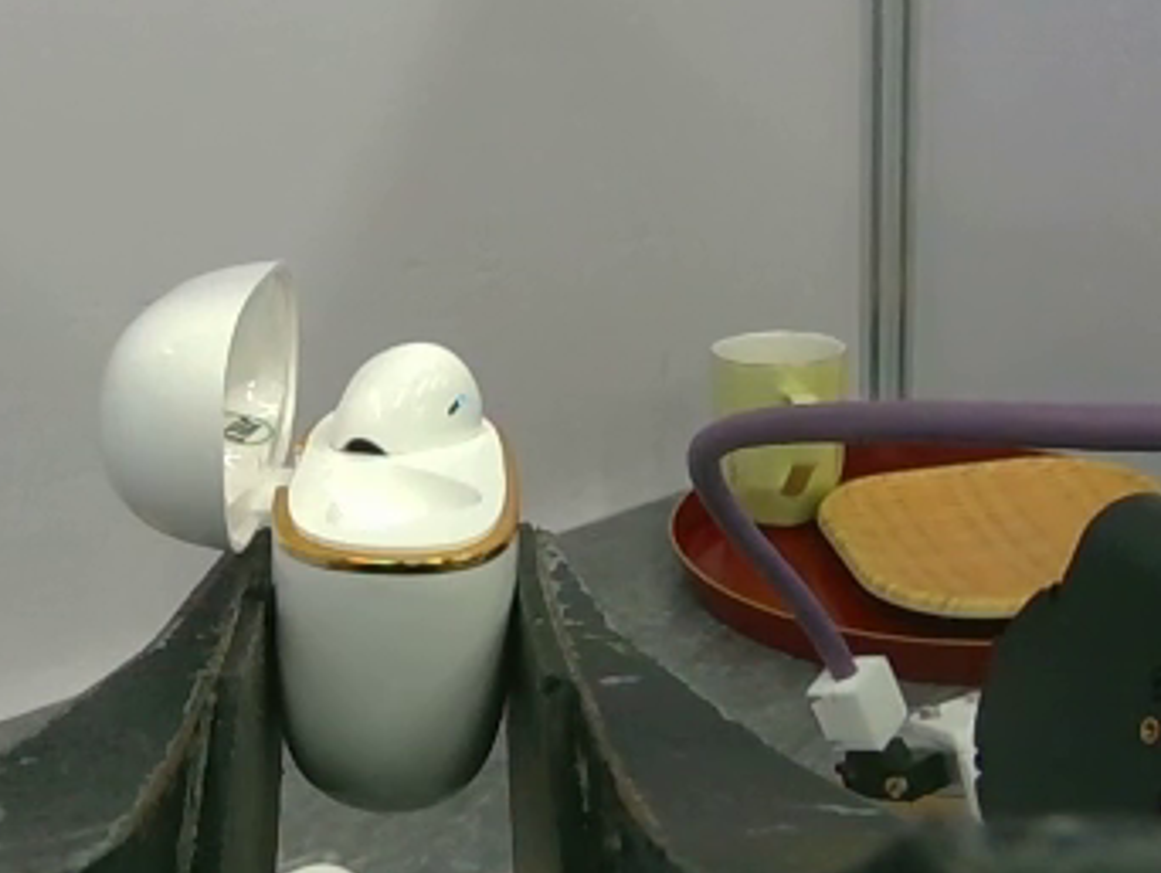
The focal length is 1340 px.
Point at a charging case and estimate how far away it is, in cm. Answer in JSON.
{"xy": [388, 545], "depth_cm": 11.2}
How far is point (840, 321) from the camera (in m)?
1.04
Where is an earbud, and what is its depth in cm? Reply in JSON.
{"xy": [412, 395], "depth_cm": 13.5}
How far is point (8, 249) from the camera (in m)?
0.70
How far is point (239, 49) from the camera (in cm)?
73.9
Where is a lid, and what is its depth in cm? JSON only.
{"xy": [201, 375], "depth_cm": 11.5}
